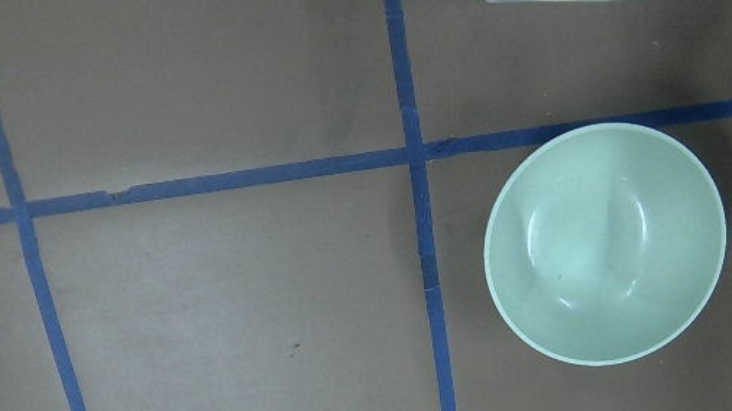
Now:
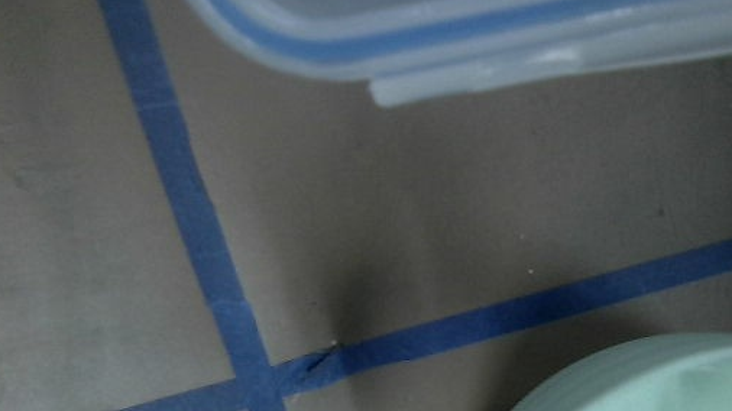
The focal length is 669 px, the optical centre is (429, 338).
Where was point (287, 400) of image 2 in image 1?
[427, 162]
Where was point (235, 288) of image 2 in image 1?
[413, 102]
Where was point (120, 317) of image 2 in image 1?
[363, 109]
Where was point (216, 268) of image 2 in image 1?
[406, 92]
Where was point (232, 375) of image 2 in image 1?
[404, 145]
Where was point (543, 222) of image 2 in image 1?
[556, 89]
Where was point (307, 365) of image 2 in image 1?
[439, 145]
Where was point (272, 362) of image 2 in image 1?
[423, 141]
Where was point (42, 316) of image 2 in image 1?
[332, 103]
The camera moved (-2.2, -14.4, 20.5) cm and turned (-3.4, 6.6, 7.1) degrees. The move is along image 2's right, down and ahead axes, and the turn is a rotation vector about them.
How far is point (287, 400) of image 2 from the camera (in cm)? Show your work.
Same point in image 1: (427, 162)
Lens distortion: small
Corrected for the turn = (427, 162) rotated by (3.4, -6.6, -7.1) degrees = (324, 124)
Disparity in y = 124 - 400 = -276 px
Pixels from centre = 124 - 338 = -214 px
Depth = (focal length * move down - pixels from centre * move ahead) / disparity = (669 * (-14.4) - (-214) * 20.5) / (-276) = (-9633.6 - (-4387)) / (-276) = -5246.6 / (-276) = 19.0 cm
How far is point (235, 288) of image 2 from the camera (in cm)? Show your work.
Same point in image 1: (413, 102)
Lens distortion: small
Corrected for the turn = (413, 102) rotated by (3.4, -6.6, -7.1) degrees = (301, 62)
Disparity in y = 62 - 288 = -226 px
Pixels from centre = 62 - 338 = -276 px
Depth = (focal length * move down - pixels from centre * move ahead) / disparity = (669 * (-14.4) - (-276) * 20.5) / (-226) = (-9633.6 - (-5658)) / (-226) = -3975.6 / (-226) = 17.6 cm
